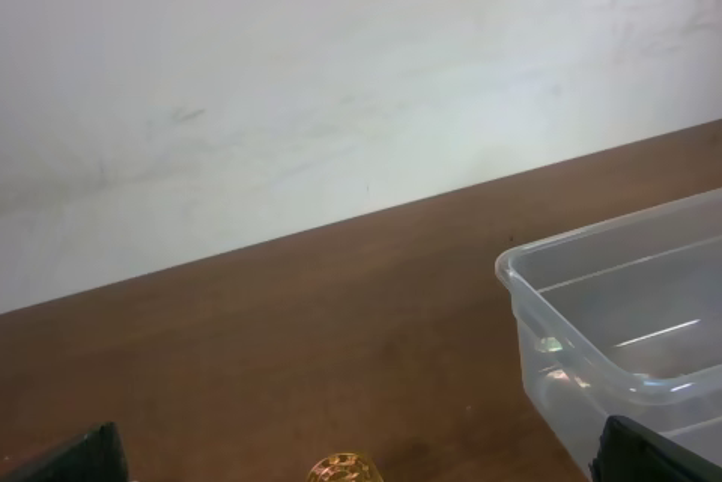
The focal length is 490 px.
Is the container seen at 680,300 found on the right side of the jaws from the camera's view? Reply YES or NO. YES
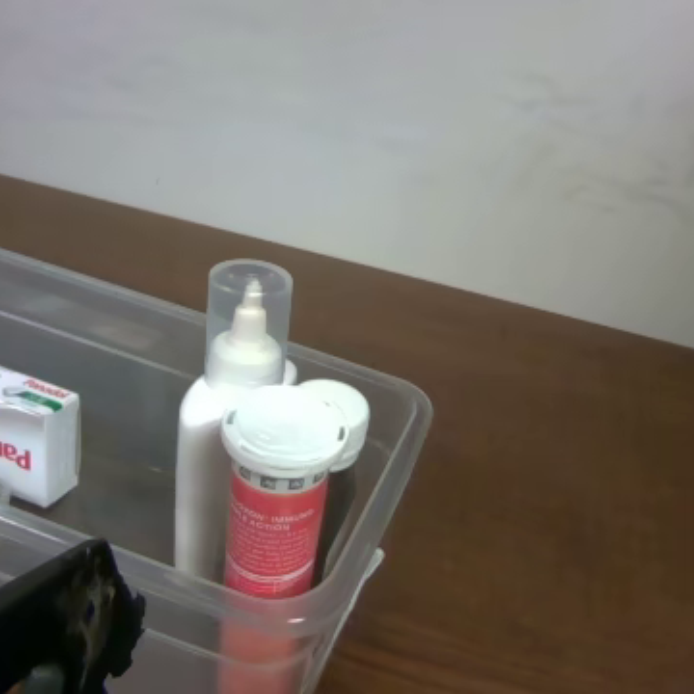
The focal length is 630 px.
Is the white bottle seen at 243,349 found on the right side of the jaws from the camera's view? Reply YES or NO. NO
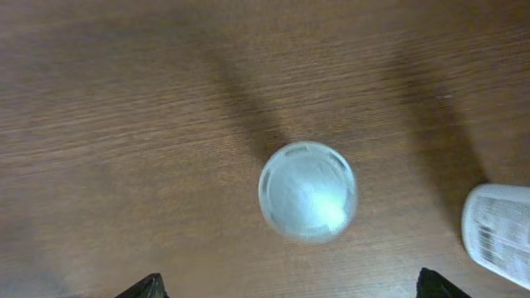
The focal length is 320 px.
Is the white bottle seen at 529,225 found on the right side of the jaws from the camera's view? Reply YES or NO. YES
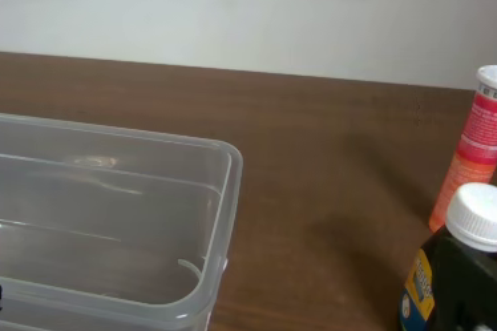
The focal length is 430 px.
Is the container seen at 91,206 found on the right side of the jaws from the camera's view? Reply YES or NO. NO
